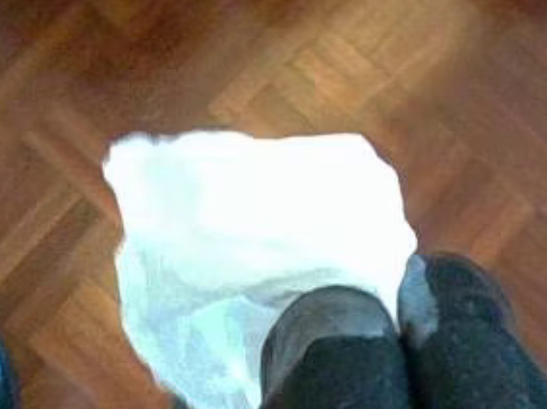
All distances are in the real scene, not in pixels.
Q: Pixel [12, 352] is how far from pixel [26, 205]?
A: Close to 125 millimetres.
Q: Identify whichever of pixel [149, 355] and pixel [358, 27] lies farther from the camera.
A: Pixel [358, 27].
Q: Measure pixel [358, 27] to pixel [149, 355], straight line.
A: roughly 602 millimetres
